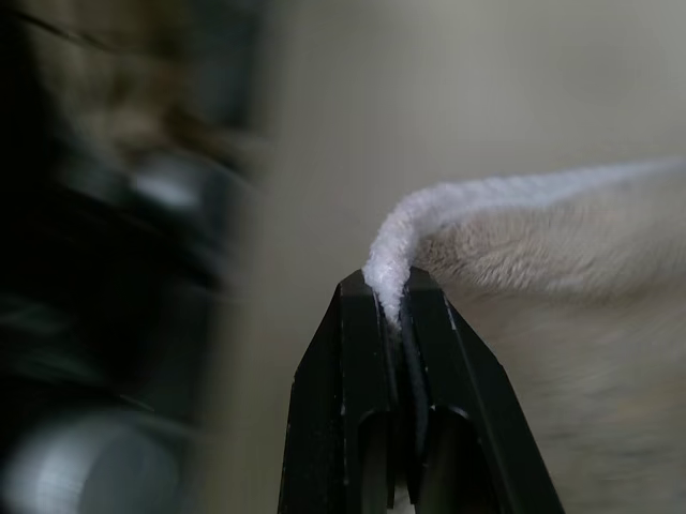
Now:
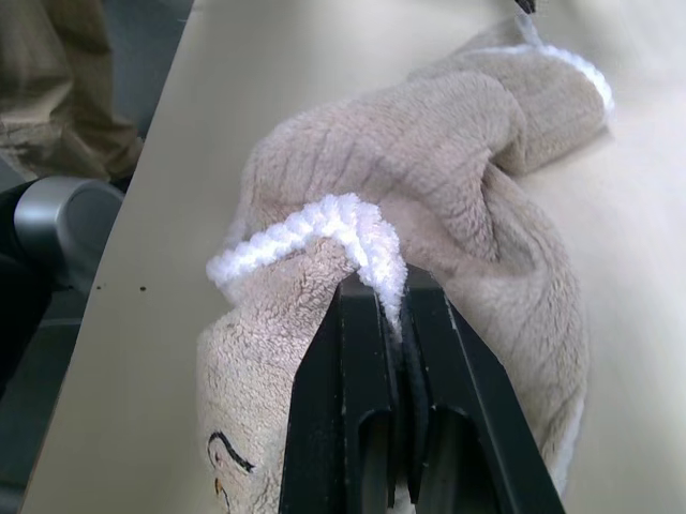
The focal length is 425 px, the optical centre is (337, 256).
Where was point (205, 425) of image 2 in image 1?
hidden
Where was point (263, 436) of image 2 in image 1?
hidden
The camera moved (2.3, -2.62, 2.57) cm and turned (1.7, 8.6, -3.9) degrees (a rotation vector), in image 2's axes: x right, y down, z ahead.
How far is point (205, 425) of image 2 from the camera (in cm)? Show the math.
Same point in image 1: hidden, so can't triangulate
Depth ≈ 11.2 cm
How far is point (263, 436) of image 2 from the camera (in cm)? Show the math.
Same point in image 1: hidden, so can't triangulate
Depth ≈ 10.1 cm
